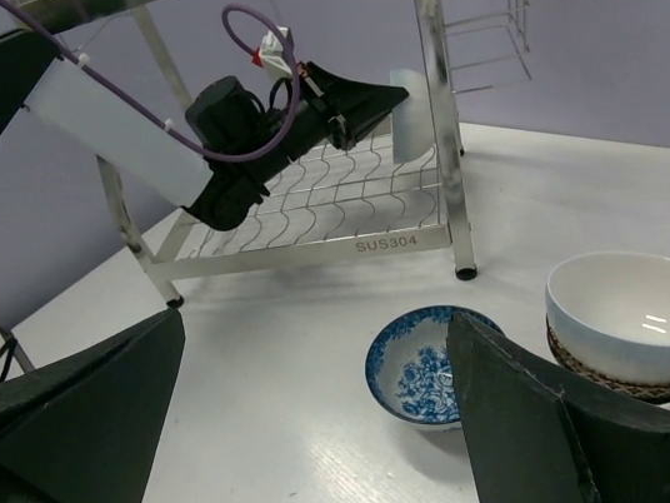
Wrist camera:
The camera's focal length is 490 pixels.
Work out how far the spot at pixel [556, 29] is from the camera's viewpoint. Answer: Roughly 63.0 cm.
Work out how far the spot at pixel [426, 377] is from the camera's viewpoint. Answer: Roughly 44.4 cm.
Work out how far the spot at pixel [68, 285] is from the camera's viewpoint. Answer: Roughly 81.9 cm.
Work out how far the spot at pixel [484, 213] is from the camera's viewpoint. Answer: Roughly 61.9 cm.
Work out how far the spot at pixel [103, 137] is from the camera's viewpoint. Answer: Roughly 43.7 cm.
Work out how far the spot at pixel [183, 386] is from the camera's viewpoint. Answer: Roughly 53.8 cm.
